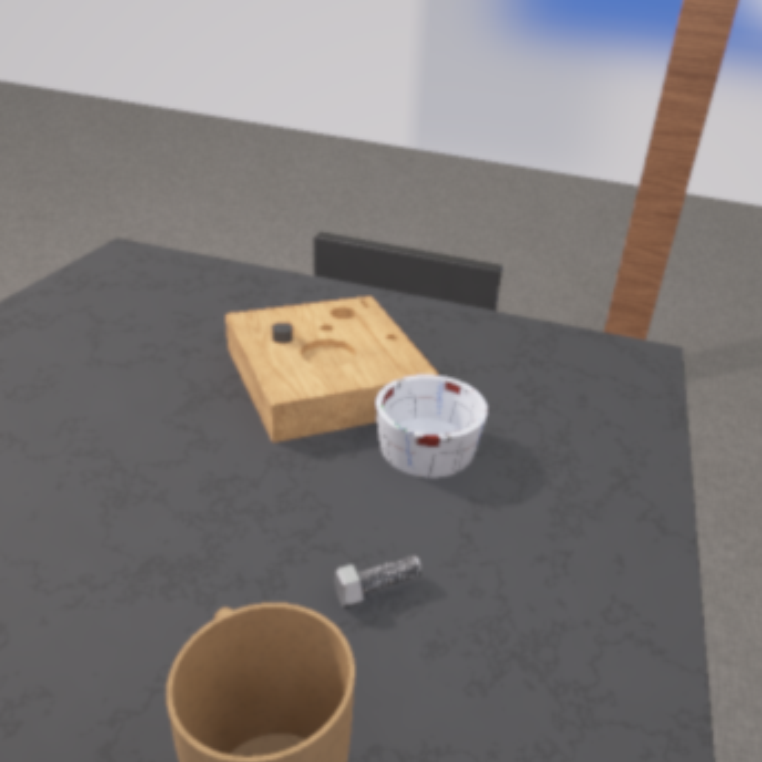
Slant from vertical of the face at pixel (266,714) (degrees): 6
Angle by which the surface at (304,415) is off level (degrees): 90
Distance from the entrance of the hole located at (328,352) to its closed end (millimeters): 9
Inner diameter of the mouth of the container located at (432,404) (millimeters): 89
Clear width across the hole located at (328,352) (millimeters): 55
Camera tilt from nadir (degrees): 58
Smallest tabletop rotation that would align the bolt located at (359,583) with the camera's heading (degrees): 66
